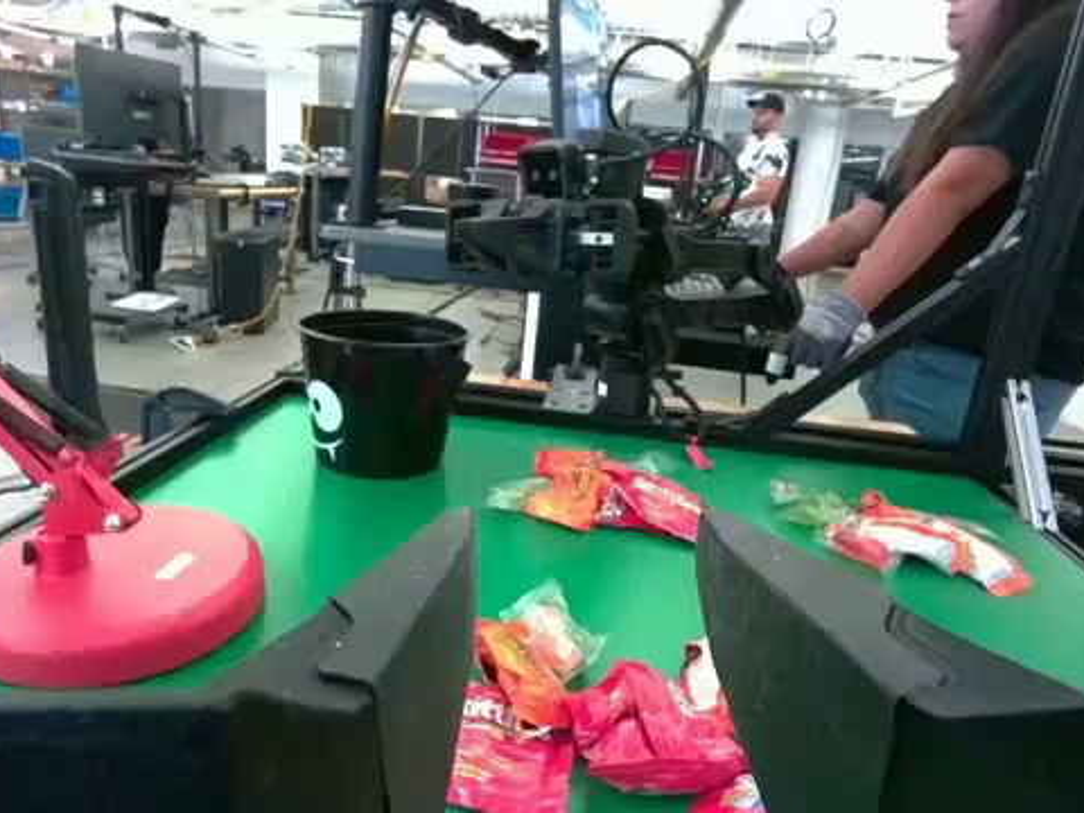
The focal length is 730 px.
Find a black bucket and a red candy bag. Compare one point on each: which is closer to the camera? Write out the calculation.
Black bucket: pixel (389, 371), depth: about 56.1 cm
Red candy bag: pixel (513, 764), depth: about 31.0 cm
Compare the depths: 31.0 < 56.1
Closer to the camera: red candy bag
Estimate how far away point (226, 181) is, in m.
4.442
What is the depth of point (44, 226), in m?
2.311
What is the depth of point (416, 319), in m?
0.680
